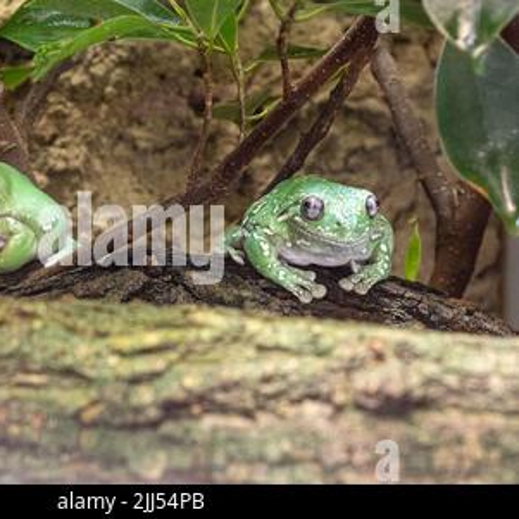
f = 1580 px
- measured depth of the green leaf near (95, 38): 803 millimetres
